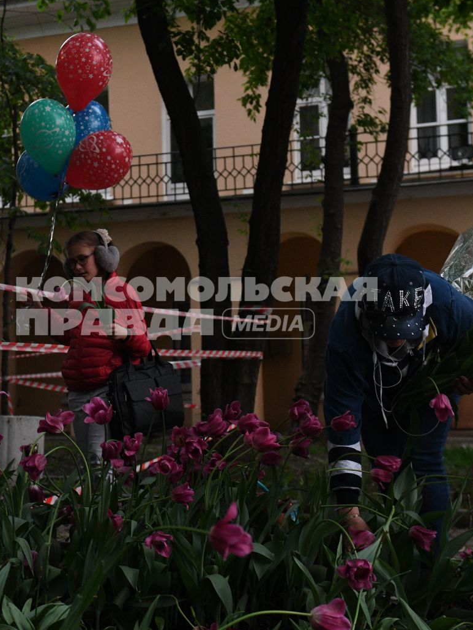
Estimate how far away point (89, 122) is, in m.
6.859
